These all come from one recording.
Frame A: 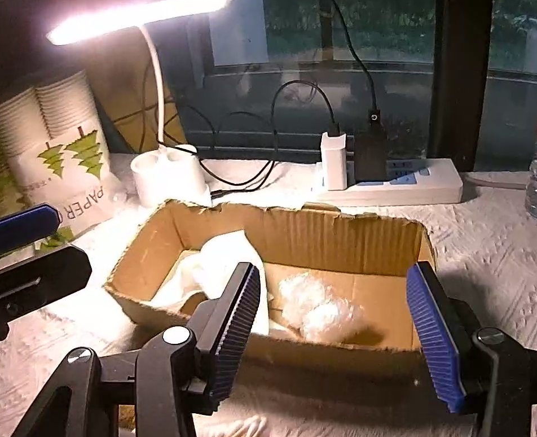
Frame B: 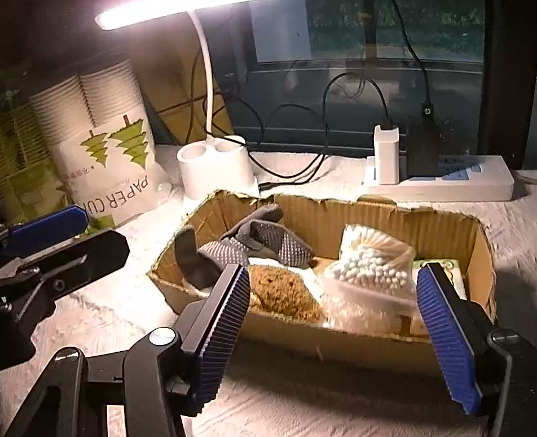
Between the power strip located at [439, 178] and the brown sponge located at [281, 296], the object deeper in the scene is the power strip.
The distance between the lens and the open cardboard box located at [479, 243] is 248 millimeters.
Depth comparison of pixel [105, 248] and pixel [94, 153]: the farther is pixel [94, 153].
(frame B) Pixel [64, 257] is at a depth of 126 millimeters.
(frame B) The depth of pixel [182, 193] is 491 millimeters.
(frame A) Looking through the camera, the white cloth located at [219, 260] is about 314 millimeters away.
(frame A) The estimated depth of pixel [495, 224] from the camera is 339 millimeters.
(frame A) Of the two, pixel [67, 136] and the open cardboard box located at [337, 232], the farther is pixel [67, 136].
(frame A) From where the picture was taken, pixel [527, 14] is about 352 millimeters away.
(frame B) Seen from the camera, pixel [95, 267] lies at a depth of 137 millimeters.
